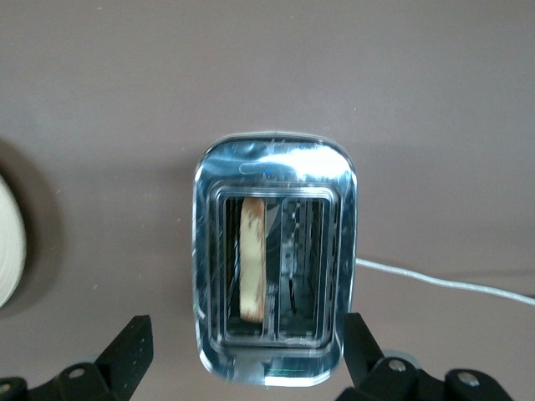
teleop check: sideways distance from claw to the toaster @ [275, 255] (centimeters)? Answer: 1.8 centimeters to the right
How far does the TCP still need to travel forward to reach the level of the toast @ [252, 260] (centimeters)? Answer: About 12.1 centimeters
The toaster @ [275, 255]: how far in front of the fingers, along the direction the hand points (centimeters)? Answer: About 14.1 centimeters
